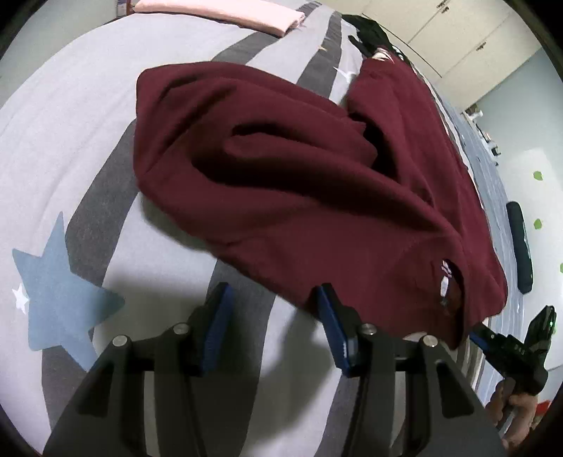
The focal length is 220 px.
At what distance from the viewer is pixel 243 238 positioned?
0.113m

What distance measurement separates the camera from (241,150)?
103mm

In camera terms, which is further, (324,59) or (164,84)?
(324,59)

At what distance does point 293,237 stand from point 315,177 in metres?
0.035

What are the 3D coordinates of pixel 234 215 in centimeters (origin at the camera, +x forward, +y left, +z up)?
(10.5, 2.0, 0.7)

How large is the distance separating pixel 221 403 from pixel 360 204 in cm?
14.7

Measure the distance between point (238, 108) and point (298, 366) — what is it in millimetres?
153

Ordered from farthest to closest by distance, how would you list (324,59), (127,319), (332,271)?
(324,59) > (332,271) > (127,319)

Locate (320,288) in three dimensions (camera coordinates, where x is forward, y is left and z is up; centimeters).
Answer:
(10.7, -2.3, -3.0)

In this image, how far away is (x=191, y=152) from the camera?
0.105 metres

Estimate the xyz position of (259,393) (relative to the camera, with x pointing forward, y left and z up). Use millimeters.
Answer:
(101, 10, -97)

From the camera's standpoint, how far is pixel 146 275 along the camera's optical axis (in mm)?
100

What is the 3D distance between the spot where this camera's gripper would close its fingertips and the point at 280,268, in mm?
21

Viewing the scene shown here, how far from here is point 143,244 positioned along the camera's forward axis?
104 millimetres

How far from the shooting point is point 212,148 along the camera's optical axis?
102 millimetres

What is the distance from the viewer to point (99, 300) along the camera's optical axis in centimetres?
8.4

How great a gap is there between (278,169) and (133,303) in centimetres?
10.5

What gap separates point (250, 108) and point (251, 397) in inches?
6.44

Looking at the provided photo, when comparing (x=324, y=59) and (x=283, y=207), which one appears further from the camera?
(x=324, y=59)

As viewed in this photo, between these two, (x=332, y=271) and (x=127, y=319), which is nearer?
(x=127, y=319)

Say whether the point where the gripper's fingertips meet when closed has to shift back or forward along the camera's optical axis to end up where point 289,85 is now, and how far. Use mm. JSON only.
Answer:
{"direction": "forward", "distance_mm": 28}

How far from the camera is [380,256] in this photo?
13.3 cm

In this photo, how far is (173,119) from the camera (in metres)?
0.101

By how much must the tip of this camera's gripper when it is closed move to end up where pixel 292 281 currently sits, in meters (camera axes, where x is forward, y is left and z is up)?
(-0.015, -0.009, 0.007)

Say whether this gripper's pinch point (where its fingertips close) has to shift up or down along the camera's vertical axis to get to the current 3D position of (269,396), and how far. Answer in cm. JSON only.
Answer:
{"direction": "down", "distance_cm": 6.6}

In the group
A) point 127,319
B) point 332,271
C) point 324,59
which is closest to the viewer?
point 127,319
